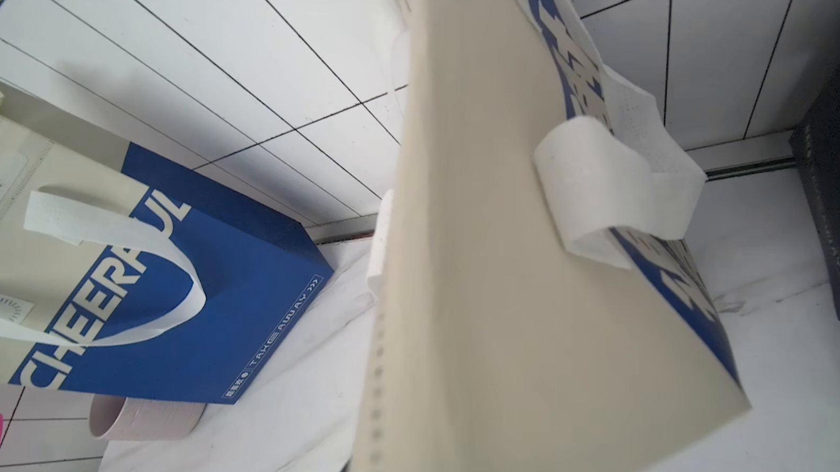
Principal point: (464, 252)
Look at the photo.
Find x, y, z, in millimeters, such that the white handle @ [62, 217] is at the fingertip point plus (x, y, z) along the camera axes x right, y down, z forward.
(-282, -73, 157)
